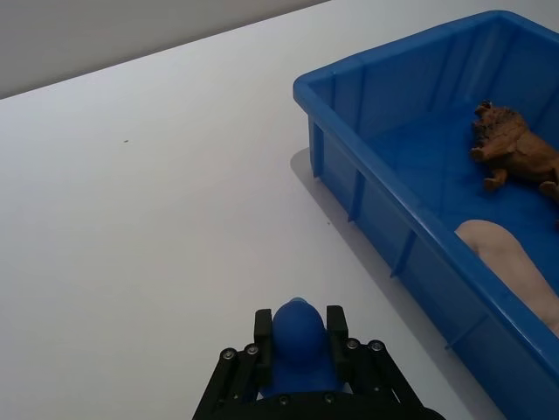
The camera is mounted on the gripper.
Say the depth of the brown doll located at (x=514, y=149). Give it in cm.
21.8cm
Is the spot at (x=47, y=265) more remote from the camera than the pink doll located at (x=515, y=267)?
yes
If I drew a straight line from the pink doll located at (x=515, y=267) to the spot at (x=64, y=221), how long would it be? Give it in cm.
27.5cm
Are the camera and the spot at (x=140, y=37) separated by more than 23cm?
yes
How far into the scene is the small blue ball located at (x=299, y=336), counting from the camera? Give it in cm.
15.4cm
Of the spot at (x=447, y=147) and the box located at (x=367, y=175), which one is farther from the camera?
the spot at (x=447, y=147)
